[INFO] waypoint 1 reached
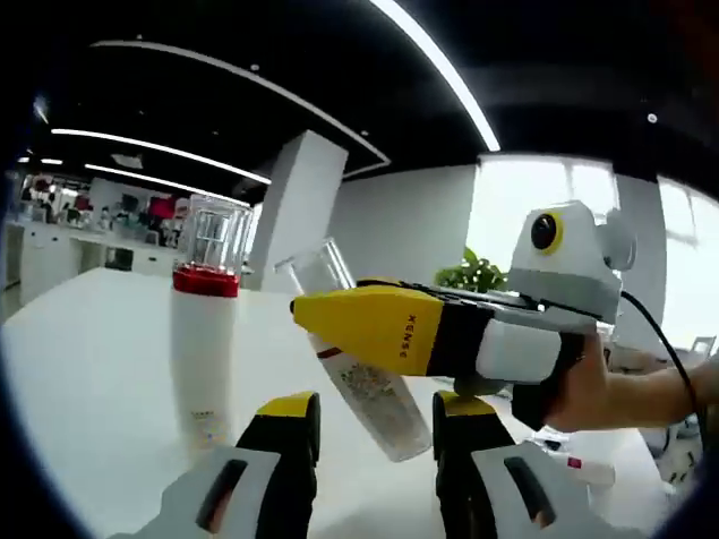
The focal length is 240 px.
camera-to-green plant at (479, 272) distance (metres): 0.90
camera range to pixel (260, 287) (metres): 2.50
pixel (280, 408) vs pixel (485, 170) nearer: pixel (280, 408)
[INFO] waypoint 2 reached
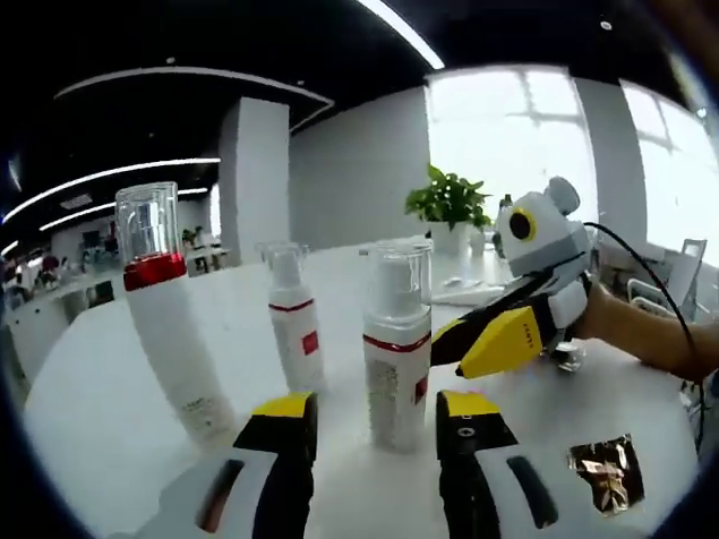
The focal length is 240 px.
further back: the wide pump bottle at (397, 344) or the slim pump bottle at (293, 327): slim pump bottle
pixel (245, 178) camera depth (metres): 2.31
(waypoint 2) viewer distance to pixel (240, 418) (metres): 0.14
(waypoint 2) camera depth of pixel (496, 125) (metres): 1.75
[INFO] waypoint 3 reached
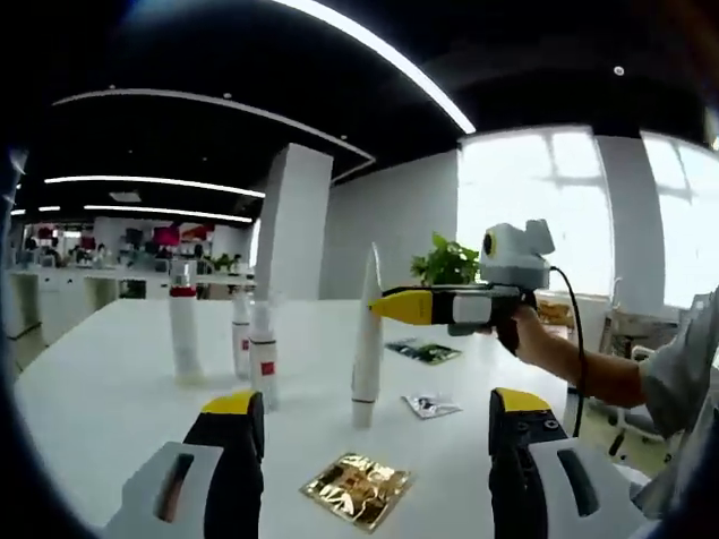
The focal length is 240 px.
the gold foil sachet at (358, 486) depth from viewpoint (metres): 0.12
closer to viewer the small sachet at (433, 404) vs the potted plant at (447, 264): small sachet
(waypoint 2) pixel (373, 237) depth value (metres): 2.92
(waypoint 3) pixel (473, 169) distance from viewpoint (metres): 2.33
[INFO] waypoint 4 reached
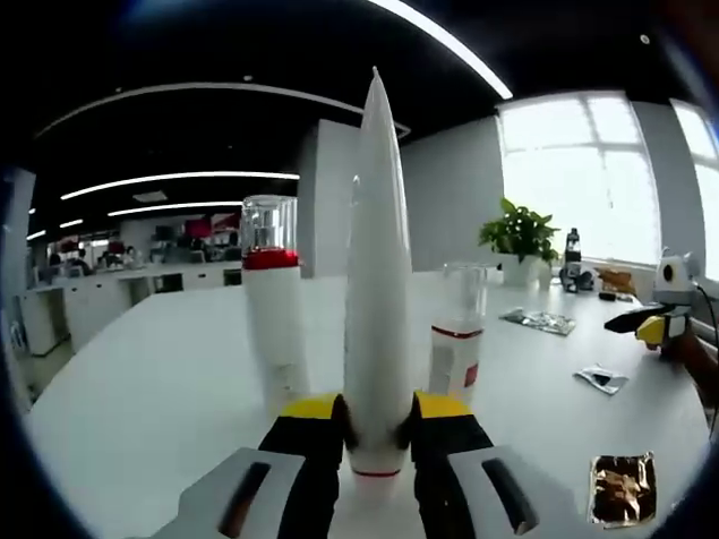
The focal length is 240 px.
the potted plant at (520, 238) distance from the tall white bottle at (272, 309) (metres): 0.96
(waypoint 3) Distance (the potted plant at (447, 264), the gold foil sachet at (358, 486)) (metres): 0.96
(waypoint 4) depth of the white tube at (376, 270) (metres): 0.08
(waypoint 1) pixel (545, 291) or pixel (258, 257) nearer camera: pixel (545, 291)
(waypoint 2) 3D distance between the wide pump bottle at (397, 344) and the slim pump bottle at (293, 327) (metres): 0.08
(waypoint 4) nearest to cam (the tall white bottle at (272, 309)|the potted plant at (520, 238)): tall white bottle
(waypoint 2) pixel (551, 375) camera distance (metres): 0.16
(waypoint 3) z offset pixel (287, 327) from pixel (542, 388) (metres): 0.34
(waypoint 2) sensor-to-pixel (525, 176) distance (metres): 1.70
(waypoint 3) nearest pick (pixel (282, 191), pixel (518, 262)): pixel (518, 262)
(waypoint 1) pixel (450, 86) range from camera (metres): 1.42
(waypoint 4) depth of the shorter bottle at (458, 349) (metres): 0.13
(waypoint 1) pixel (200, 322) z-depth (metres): 0.10
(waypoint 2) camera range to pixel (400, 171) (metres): 2.52
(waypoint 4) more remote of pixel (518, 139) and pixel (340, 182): pixel (340, 182)
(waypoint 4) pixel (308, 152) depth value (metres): 2.86
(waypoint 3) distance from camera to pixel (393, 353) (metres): 0.47
